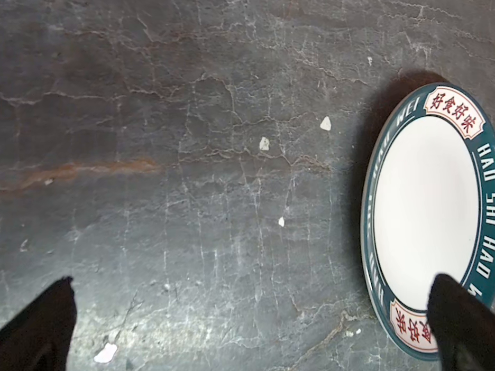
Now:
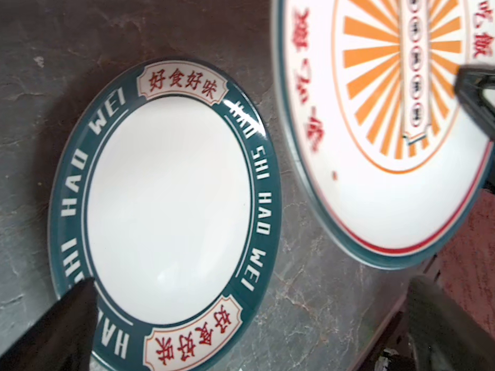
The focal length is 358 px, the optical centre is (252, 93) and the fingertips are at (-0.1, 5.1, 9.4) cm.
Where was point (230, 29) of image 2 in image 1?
[485, 79]
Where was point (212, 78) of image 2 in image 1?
[473, 115]
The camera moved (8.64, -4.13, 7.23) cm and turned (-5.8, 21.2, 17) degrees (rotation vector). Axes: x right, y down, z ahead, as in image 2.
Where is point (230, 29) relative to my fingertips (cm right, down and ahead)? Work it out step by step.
Match in image 1: (485, 79)
Lens distortion: small
With the camera's turn undone = (485, 79) rotated by (5.8, -21.2, -17) degrees = (314, 6)
Parallax in x = 314 - 230 = 84 px
Pixels from centre = 314 - 252 = 62 px
Depth = (focal length * move right - pixels from centre * move ahead) / parallax = (358 * 8.64 - 62 * 7.23) / 84 = (3093.12 - 448.26) / 84 = 2644.86 / 84 = 31.5 cm
Right of the camera ~ -1.9 cm
Down from the camera ~ -5.2 cm
From the fingertips = (right, down, depth) - fingertips = (-1.9, -5.2, 31.5) - (-0.1, 5.1, 9.4) = (-1.8, -10.3, 22.1) cm
If I closed now, would that point be between the fingertips? no
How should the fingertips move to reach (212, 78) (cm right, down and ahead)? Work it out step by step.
Match in image 1: (473, 115)
Lens distortion: small
With the camera's turn undone = (473, 115) rotated by (5.8, -21.2, -17) degrees = (313, 39)
Parallax in x = 313 - 212 = 101 px
Pixels from centre = 313 - 252 = 61 px
Depth = (focal length * move right - pixels from centre * move ahead) / parallax = (358 * 8.64 - 61 * 7.23) / 101 = (3093.12 - 441.03) / 101 = 2652.09 / 101 = 26.3 cm
Right of the camera = (x - centre x) * depth / focal length = (212 - 252) * 26.3 / 358 = -2.9 cm
Down from the camera = (y - centre y) * depth / focal length = (78 - 93) * 26.3 / 358 = -1.1 cm
From the fingertips = (right, down, depth) - fingertips = (-2.9, -1.1, 26.3) - (-0.1, 5.1, 9.4) = (-2.8, -6.2, 16.9) cm
If I closed now, would that point be between the fingertips? no
